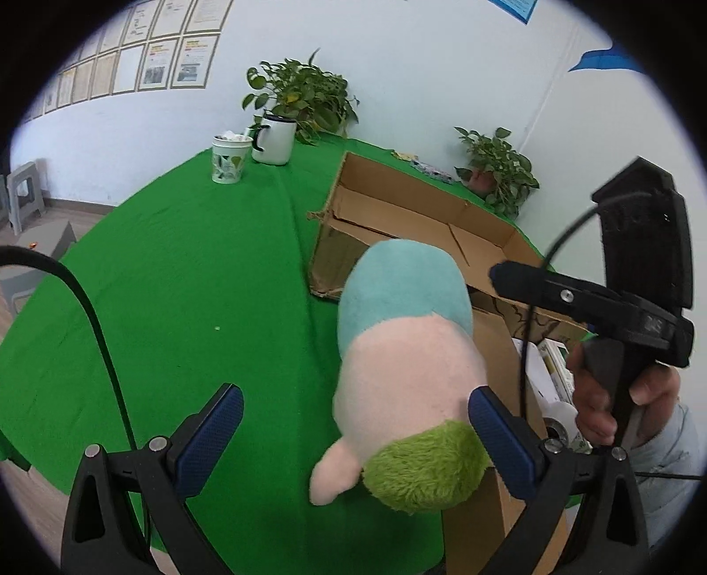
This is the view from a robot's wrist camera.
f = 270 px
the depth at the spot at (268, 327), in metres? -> 0.231 metres
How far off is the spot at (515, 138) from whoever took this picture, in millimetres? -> 1063 millimetres
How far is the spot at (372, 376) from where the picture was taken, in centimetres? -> 13.2 centimetres
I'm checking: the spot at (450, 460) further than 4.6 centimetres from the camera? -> yes
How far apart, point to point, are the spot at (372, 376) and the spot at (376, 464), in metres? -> 0.044 metres
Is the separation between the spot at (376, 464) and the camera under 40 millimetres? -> no
